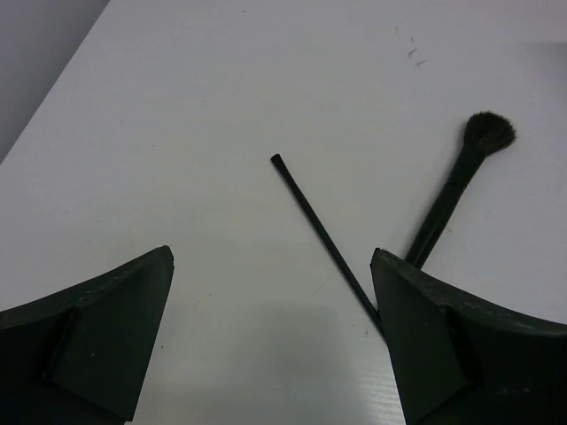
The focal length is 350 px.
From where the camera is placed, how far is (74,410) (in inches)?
3.28

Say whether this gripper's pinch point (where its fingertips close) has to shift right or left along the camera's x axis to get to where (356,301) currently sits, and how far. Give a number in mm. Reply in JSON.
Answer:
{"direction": "right", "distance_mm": 50}

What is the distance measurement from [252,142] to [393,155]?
11.5 cm

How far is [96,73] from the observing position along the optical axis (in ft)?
1.146

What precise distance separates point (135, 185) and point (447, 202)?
23.3 centimetres

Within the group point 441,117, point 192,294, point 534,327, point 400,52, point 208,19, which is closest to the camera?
point 534,327

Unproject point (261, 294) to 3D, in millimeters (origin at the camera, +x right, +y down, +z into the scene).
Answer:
(-16, 52, 222)

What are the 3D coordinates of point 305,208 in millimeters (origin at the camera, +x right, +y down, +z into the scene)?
(13, -3, 251)

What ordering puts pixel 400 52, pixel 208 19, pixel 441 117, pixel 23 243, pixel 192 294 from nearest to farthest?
pixel 192 294 → pixel 23 243 → pixel 441 117 → pixel 400 52 → pixel 208 19

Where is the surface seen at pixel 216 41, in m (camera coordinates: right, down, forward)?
(-0.075, -0.183, 0.367)

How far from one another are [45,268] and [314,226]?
7.48 inches

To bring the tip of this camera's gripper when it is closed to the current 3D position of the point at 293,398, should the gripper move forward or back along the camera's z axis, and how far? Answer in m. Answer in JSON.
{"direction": "forward", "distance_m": 0.041}

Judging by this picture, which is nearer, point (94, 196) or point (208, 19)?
point (94, 196)

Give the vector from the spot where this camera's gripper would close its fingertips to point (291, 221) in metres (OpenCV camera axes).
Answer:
(0.010, -0.012, 0.099)

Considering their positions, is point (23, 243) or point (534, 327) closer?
point (534, 327)

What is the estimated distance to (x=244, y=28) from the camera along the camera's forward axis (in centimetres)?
37.6

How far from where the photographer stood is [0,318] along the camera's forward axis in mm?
77

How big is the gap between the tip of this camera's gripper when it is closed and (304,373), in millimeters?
88

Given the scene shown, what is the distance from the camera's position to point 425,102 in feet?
0.993

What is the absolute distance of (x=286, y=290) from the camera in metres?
0.222

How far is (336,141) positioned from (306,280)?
122 mm

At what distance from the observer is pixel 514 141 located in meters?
0.272

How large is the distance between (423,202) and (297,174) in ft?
0.313

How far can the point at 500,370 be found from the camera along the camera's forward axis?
6.0 centimetres

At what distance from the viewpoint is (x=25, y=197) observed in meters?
0.273

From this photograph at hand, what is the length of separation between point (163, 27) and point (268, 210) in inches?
10.87

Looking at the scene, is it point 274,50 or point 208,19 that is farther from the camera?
point 208,19
